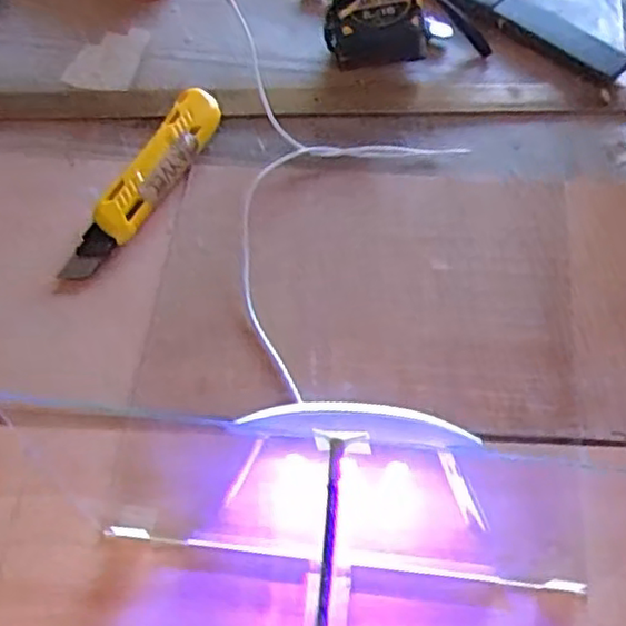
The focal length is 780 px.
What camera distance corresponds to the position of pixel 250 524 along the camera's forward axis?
418mm

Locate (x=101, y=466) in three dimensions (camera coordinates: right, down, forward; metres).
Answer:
(-0.118, 0.085, 0.434)

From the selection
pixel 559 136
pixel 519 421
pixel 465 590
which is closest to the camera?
pixel 465 590

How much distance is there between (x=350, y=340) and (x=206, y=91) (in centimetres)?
21.4

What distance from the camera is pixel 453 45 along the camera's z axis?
1.928ft

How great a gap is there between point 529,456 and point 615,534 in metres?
0.059

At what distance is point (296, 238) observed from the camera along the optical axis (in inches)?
20.49

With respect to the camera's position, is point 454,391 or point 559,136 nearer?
point 454,391

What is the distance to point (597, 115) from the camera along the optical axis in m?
0.558

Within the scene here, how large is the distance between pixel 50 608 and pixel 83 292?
187 millimetres

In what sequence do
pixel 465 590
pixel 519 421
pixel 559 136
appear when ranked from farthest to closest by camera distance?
pixel 559 136
pixel 519 421
pixel 465 590

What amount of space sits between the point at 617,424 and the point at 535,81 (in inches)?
10.47

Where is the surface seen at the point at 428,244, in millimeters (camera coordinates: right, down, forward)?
(75, -45, 506)

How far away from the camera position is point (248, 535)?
16.34 inches

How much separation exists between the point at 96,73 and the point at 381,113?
0.702 feet

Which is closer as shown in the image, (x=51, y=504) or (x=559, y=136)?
(x=51, y=504)

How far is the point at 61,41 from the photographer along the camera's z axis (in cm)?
59.6

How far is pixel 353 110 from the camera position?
0.564 metres

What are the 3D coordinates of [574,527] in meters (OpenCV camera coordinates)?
(0.139, 0.114, 0.416)

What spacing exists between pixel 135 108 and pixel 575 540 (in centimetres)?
40.8

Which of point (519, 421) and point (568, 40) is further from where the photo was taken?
point (568, 40)

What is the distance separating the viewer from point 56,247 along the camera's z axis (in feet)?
1.647

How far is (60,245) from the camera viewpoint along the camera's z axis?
50.2cm
